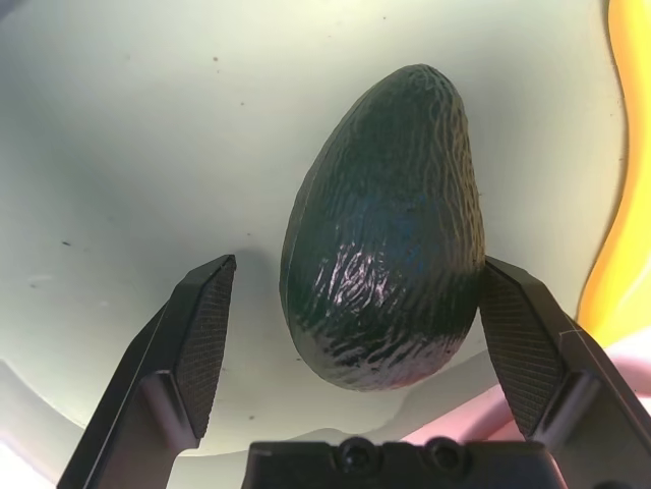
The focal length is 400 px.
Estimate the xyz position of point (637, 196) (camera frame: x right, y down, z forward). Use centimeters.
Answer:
(12.8, -2.0, 16.1)

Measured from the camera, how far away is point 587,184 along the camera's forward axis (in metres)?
0.163

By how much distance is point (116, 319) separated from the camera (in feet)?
0.439

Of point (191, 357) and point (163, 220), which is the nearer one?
point (191, 357)

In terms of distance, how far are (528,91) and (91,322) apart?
0.174 m

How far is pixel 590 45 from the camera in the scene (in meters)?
0.147

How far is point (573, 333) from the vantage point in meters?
0.081

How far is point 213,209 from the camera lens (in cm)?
13.2

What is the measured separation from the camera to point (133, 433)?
71mm

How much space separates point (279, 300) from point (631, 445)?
10.5 centimetres

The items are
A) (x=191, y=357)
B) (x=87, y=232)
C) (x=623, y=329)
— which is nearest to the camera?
(x=191, y=357)

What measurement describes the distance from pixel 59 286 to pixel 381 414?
13.0 centimetres

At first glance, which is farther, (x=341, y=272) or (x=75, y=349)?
(x=75, y=349)

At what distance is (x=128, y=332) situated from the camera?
0.136 meters

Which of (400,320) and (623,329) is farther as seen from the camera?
(623,329)

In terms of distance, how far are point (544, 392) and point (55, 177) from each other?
139mm

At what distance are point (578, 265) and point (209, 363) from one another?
159 mm

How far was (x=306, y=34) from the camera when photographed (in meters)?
0.124

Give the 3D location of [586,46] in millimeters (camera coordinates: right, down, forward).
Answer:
(99, -74, 147)

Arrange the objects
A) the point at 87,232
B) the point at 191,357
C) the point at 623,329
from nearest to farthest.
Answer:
the point at 191,357 → the point at 87,232 → the point at 623,329

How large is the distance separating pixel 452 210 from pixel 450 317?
0.026 metres

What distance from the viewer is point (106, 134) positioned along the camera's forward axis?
0.118 meters

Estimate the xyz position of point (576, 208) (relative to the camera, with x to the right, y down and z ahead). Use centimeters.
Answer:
(10.6, -1.5, 16.5)
